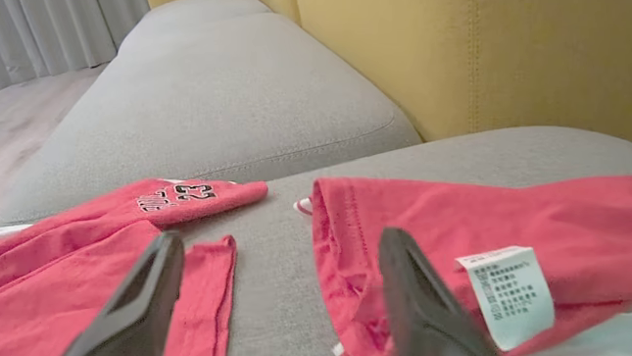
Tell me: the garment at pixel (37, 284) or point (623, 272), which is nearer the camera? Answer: Point (623, 272).
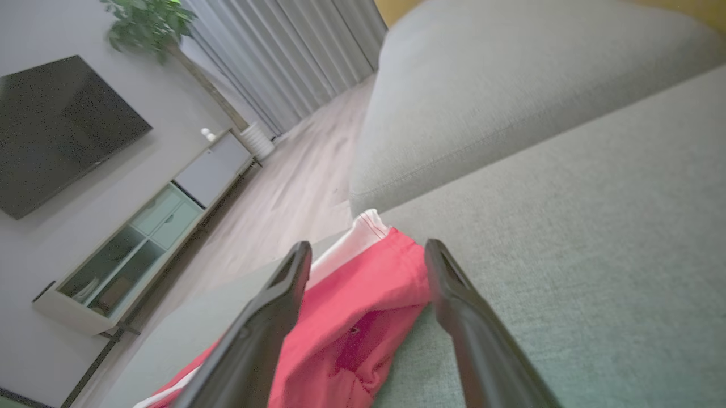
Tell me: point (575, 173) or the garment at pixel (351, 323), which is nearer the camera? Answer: The garment at pixel (351, 323).
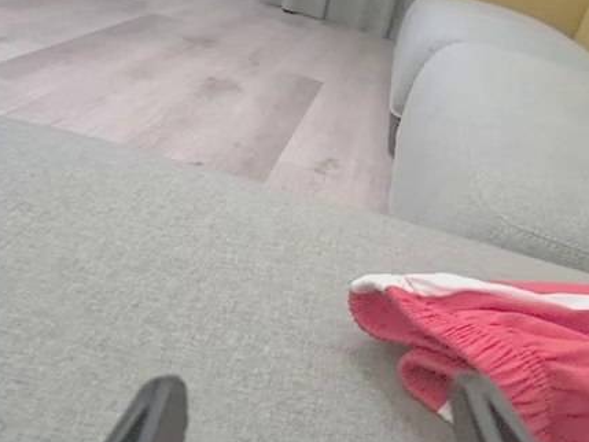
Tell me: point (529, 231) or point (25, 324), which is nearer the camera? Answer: Point (25, 324).
